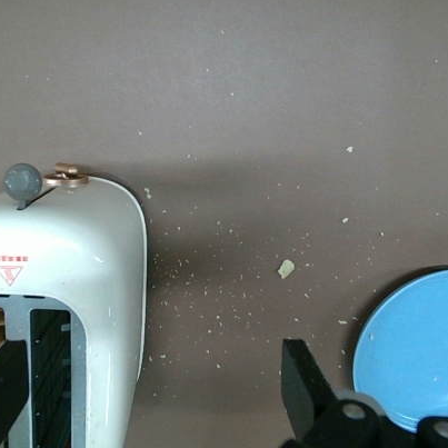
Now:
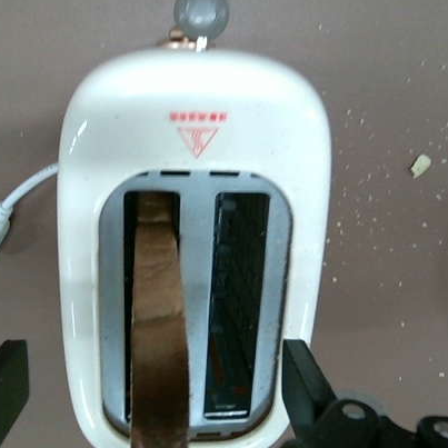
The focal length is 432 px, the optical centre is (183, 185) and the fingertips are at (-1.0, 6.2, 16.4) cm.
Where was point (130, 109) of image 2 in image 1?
out of view
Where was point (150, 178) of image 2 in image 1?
out of view
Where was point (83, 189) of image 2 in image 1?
out of view
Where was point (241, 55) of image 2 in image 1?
[46, 213]
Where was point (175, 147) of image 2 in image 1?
out of view
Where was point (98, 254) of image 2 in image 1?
out of view
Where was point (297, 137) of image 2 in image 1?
[81, 273]
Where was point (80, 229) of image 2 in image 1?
out of view
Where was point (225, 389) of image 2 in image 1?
out of view
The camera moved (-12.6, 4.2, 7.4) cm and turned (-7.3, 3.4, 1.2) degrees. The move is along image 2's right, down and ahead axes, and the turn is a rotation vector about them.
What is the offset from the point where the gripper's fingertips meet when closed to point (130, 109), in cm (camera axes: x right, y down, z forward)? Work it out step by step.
Same point in image 1: out of view, so can't triangulate
Depth by eye ≈ 17.8 cm
Right of the camera = (x - centre x) × depth / focal length = (130 - 183) × 17.8 / 432 = -2.2 cm
Down from the camera = (y - centre y) × depth / focal length = (109 - 185) × 17.8 / 432 = -3.1 cm
Offset = (right, down, depth) - fingertips = (-2.2, -3.1, 17.8) - (-1.0, 6.2, 16.4) = (-1.2, -9.3, 1.4) cm
Between the fingers? no
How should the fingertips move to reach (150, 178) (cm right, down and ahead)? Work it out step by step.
Same point in image 1: out of view, so can't triangulate
Depth by eye ≈ 19.0 cm
Right of the camera = (x - centre x) × depth / focal length = (150 - 183) × 19.0 / 432 = -1.5 cm
Down from the camera = (y - centre y) × depth / focal length = (178 - 185) × 19.0 / 432 = -0.3 cm
Offset = (right, down, depth) - fingertips = (-1.5, -0.3, 19.0) - (-1.0, 6.2, 16.4) = (-0.5, -6.5, 2.6) cm
Between the fingers? no
